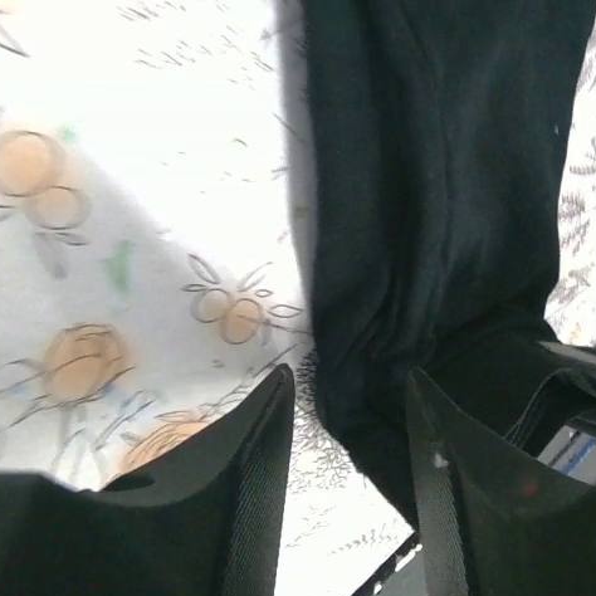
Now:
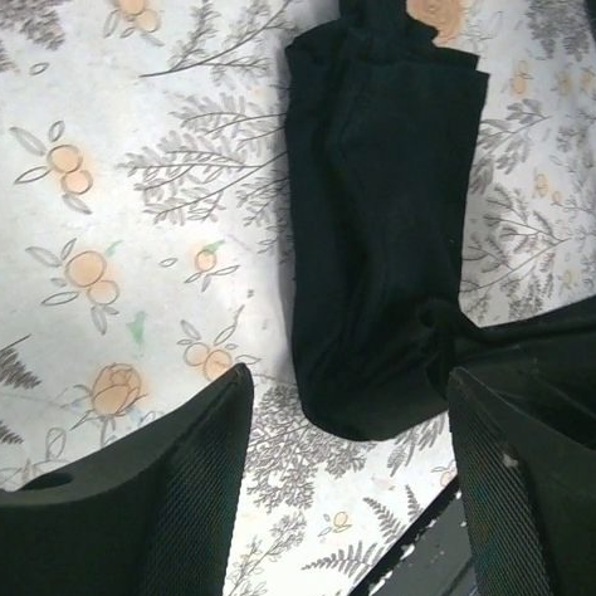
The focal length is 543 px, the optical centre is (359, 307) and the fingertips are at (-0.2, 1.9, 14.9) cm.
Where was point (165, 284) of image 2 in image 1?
[164, 196]
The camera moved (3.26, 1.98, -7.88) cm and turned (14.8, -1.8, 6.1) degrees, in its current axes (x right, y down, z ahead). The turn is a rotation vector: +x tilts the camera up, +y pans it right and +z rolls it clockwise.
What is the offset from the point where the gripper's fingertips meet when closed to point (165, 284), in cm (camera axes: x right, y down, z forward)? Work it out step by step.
Same point in image 1: (164, 196)
Lens distortion: small
Without the rotation = (164, 196) rotated by (-14.8, 1.8, -6.1) degrees = (183, 358)
Shift in y = 358 - 284 = 74 px
Pixels from centre = 358 - 307 = 51 px
Depth = (focal length * move down - pixels from centre * move ahead) / shift = (543 * 1.98 - 51 * (-7.88)) / 74 = (1075.14 - (-401.88)) / 74 = 1477.02 / 74 = 20.0 cm
Right of the camera = (x - centre x) * depth / focal length = (165 - 359) * 20.0 / 543 = -7.1 cm
Down from the camera = (y - centre y) * depth / focal length = (284 - 307) * 20.0 / 543 = -0.8 cm
Offset = (right, down, depth) - fingertips = (-7.1, -0.8, 20.0) - (-0.2, 1.9, 14.9) = (-6.9, -2.7, 5.1) cm
If I closed now, would that point be between the fingertips? no
